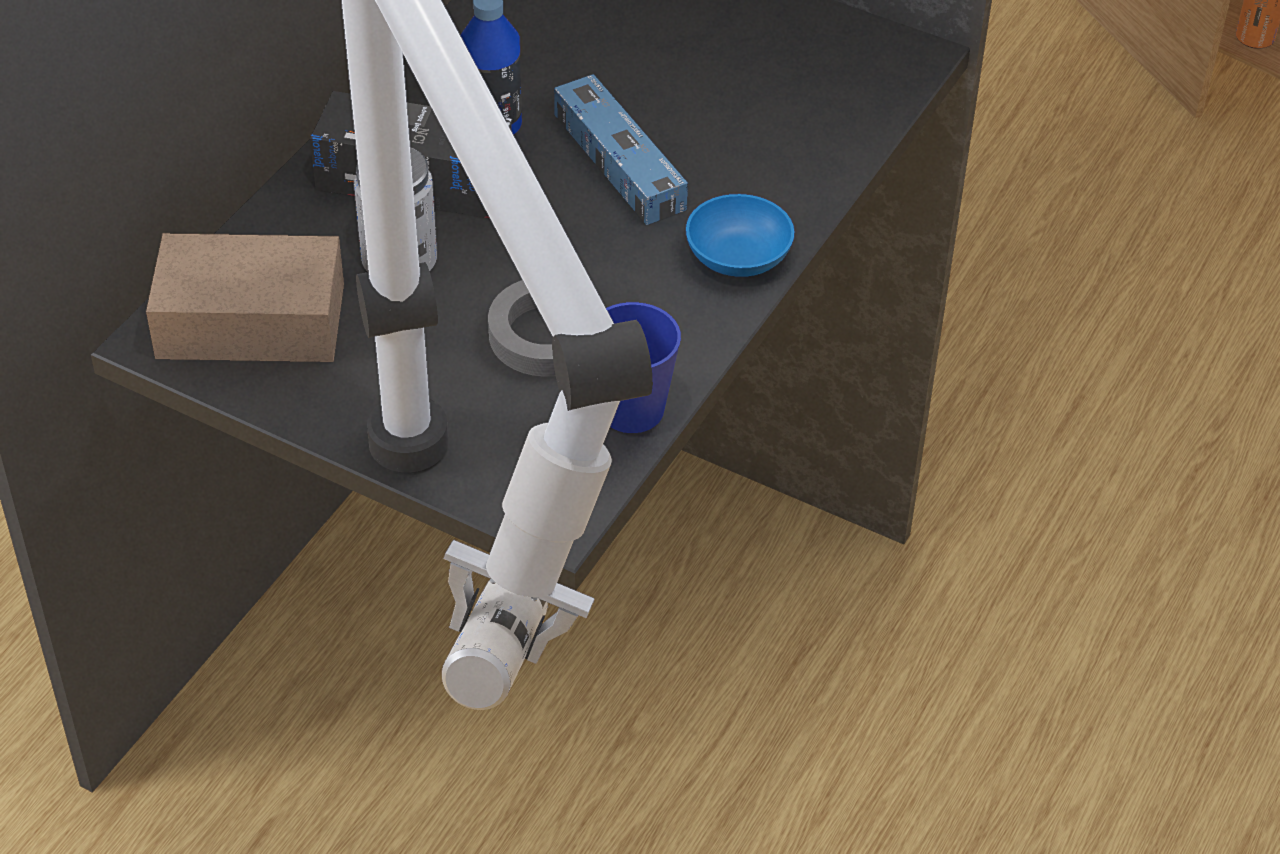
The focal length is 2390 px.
Which is further off, the box at [620, 149] or the can at [491, 647]?
(a) the box
(b) the can
a

Checking: how far is the bowl at [739, 234] from my camera right now?
(a) 3.7 ft
(b) 17.1 ft
(c) 1.7 ft
(d) 8.0 ft
d

the depth at pixel [1166, 804]?
(a) 13.9 ft
(b) 4.9 ft
(c) 7.0 ft
(d) 9.8 ft
d

Which of pixel [1084, 39] and pixel [330, 350] is at the greater distance from the camera?
(a) pixel [1084, 39]
(b) pixel [330, 350]
a

Check if pixel [1200, 685] is closer to camera than pixel [1162, 81].
(a) No
(b) Yes
b

Tell me the distance from the viewpoint to pixel [267, 325].
(a) 4.9 ft
(b) 7.5 ft
b

Quick one: depth of pixel [266, 244]?
(a) 3.8 ft
(b) 7.6 ft
b

dist the bowl at [739, 234] to the can at [491, 647]?
(a) 2.5 ft
(b) 4.7 ft
a

